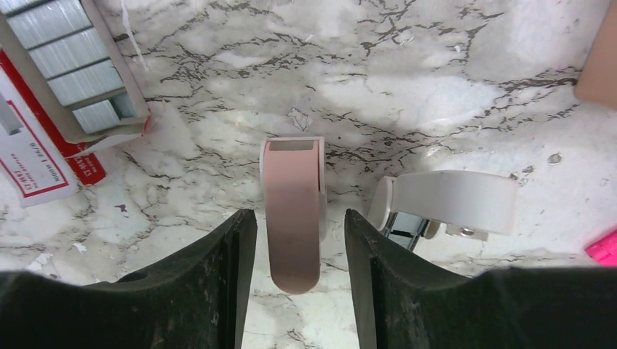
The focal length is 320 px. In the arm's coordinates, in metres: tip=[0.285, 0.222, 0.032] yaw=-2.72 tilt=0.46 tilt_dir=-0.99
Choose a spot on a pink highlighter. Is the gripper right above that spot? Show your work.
Pink highlighter: at (600, 250)
Going straight down, the gripper lands at: (299, 216)
Error right in the image: about 0.155 m
Error up in the image: about -0.026 m
Image right, in the arm's axes = (cos(yaw), sin(yaw)) = (cos(-2.72), sin(-2.72)) = (-0.912, -0.409)
Image up, in the arm's axes = (-sin(yaw), cos(yaw)) = (0.409, -0.912)
Move = error right * image right + error up * image up = 0.155 * (-0.912, -0.409) + (-0.026) * (0.409, -0.912) = (-0.152, -0.040) m
New position = tip + move = (0.285, 0.222) + (-0.152, -0.040) = (0.133, 0.182) m
Distance to move = sqrt((-0.152)^2 + (-0.040)^2) = 0.157 m
Lined up (within 0.02 m)? 0.157 >= 0.02, so no
